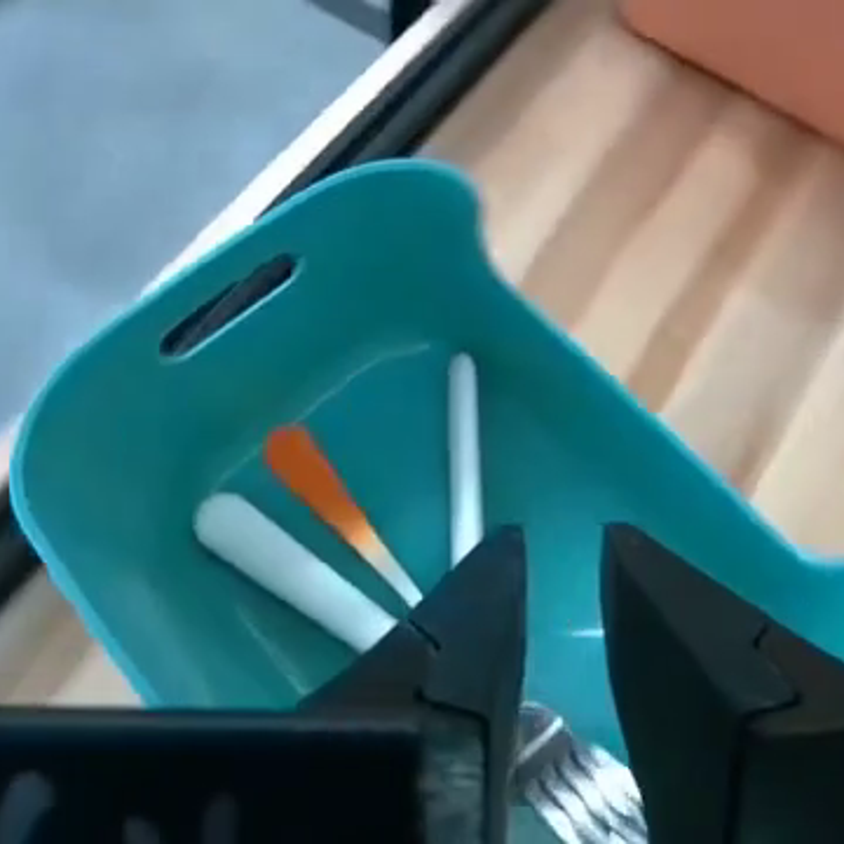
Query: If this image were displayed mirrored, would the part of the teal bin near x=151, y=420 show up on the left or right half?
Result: right
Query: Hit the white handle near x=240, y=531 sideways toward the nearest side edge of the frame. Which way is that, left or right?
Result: left
